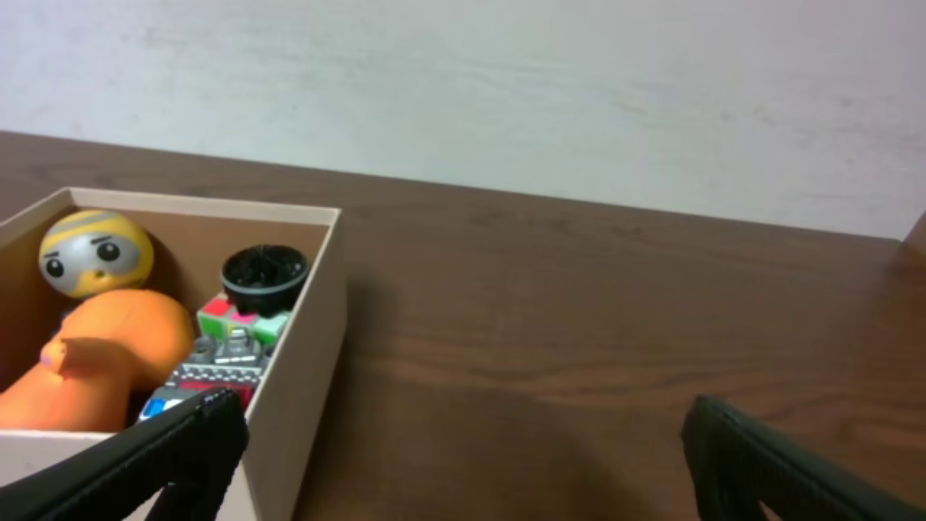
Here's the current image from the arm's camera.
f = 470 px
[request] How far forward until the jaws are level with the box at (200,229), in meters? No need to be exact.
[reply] 0.22
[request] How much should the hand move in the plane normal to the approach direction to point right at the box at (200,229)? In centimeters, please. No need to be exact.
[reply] left: 17; down: 4
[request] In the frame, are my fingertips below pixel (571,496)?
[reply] no
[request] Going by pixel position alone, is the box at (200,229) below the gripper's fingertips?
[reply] no
